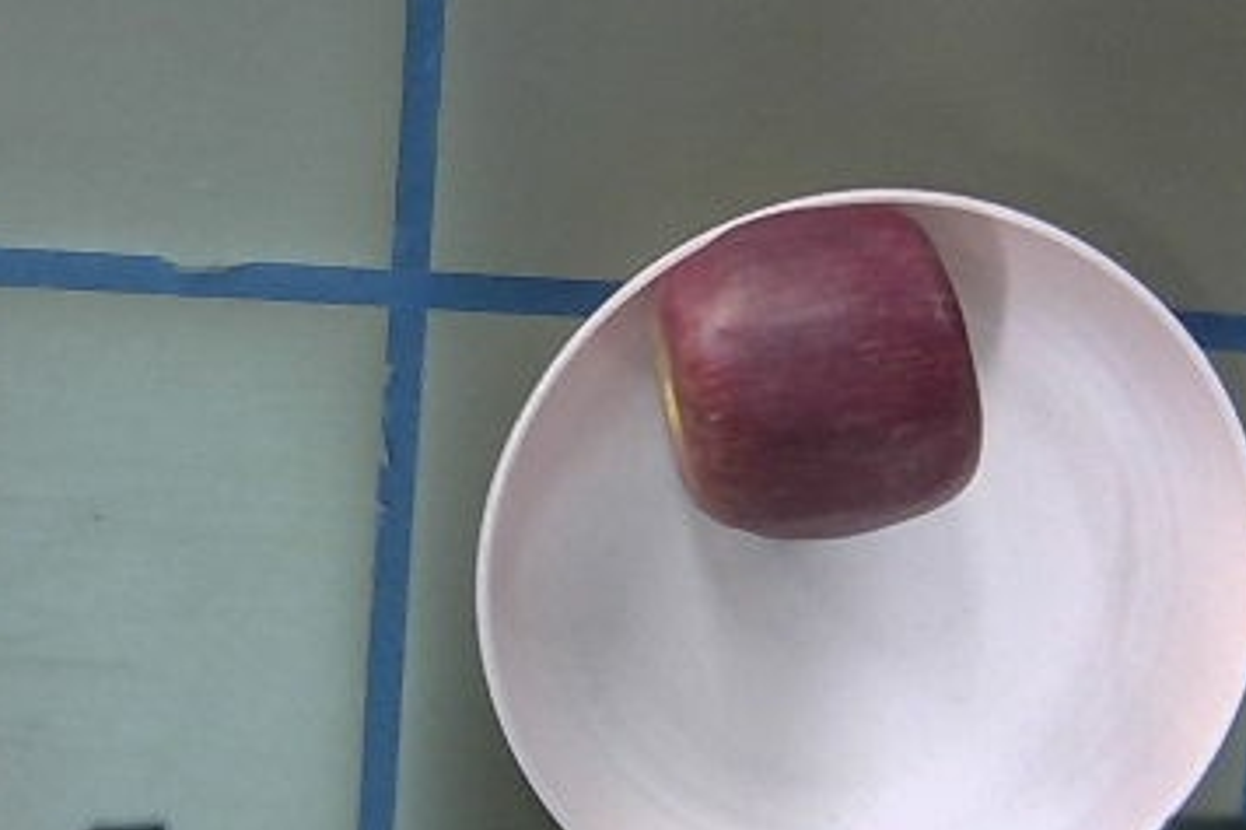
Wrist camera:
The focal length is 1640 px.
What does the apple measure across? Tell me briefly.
The apple is approximately 66 millimeters in width.
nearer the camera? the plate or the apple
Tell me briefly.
Weighing the plate against the apple for camera distance, the nearer is the apple.
